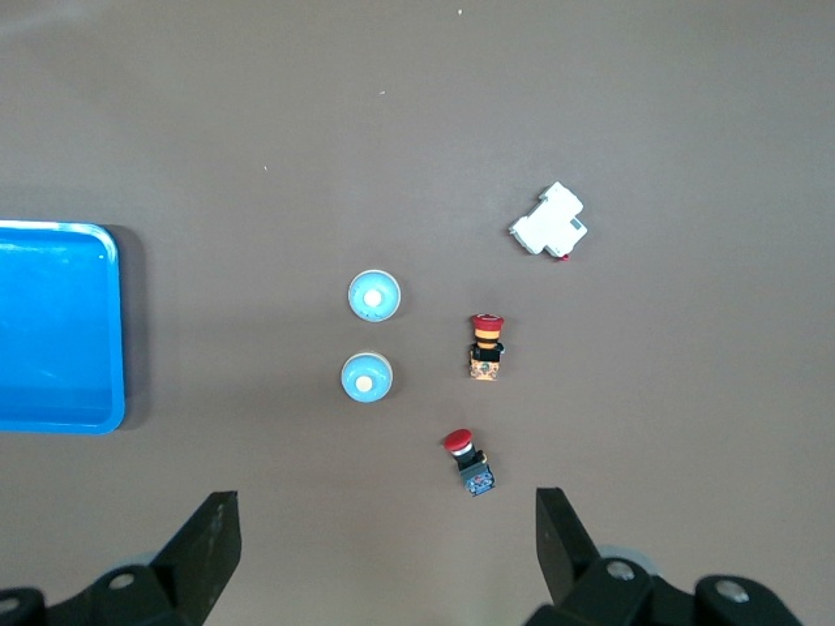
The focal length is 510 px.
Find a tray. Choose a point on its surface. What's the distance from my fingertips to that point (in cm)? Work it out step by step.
Where the fingertips would meet: at (387, 498), depth ≈ 16.4 cm
Tray: at (61, 384), depth ≈ 65.0 cm
Forward = object depth − fingertip depth = 65.0 − 16.4 = 48.6 cm
Right of the fingertips ≈ -45.5 cm
Down from the fingertips ≈ 3.0 cm
Distance = √(forward² + right² + down²) = √(48.6² + (-45.5)² + 3.0²) = 66.6 cm
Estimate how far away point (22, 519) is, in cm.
68.0
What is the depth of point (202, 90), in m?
0.601
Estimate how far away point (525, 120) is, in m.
0.597
